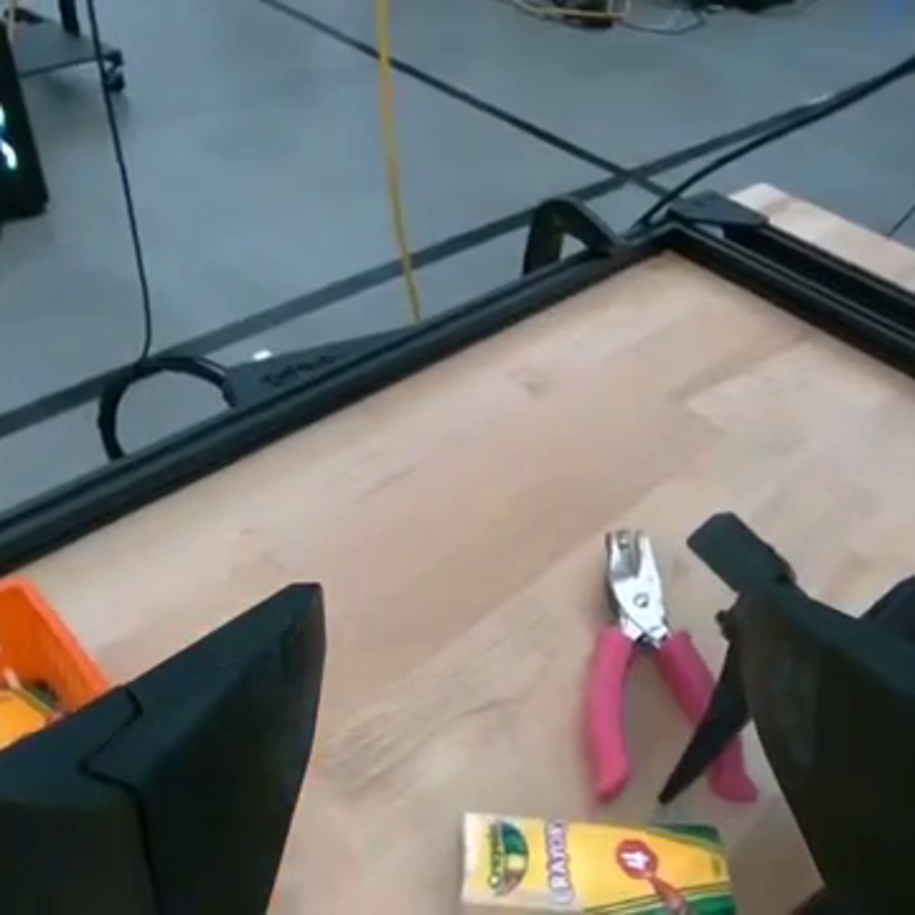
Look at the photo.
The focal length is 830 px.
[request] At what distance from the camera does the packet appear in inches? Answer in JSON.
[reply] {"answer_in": 11.4}
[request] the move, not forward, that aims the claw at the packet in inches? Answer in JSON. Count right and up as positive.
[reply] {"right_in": 1.6, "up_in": -6.9}
